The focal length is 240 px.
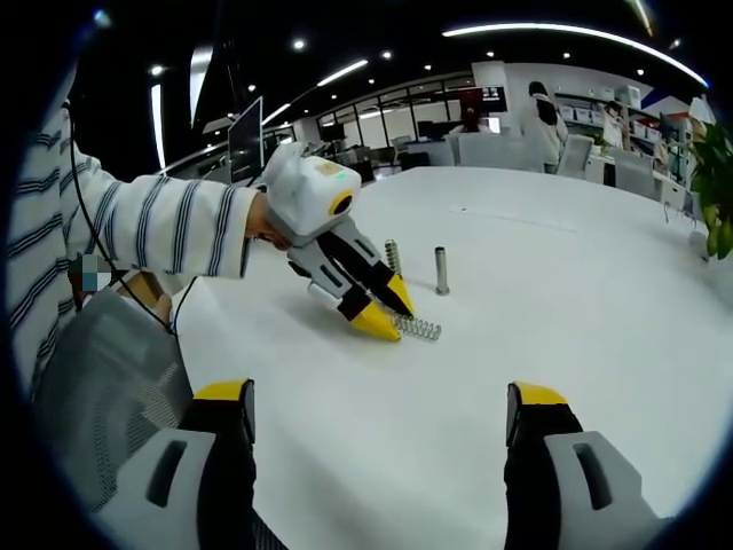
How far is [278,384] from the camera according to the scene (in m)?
0.21

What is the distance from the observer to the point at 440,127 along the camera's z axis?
14.891 feet

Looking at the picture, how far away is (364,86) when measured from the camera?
4.48 meters

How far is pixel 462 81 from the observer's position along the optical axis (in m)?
3.80

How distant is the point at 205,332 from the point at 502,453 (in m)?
0.40

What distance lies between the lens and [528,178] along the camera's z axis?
70.6 centimetres

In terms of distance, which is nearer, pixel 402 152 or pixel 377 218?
pixel 377 218

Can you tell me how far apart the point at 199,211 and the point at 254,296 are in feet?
0.64

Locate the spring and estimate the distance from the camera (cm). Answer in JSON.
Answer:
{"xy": [417, 330], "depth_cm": 24.0}

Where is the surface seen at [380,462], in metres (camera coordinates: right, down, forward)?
(0.003, 0.130, 0.136)

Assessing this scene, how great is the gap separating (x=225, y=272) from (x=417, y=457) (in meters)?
0.26

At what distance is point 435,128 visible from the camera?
14.993 feet

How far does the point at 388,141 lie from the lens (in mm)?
5252

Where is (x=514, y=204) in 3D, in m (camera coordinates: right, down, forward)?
(0.331, -0.179, 0.492)

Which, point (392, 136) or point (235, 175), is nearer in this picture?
point (235, 175)

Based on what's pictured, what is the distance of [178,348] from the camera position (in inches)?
11.57

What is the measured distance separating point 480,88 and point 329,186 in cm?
348.2

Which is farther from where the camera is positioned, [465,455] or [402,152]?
[402,152]
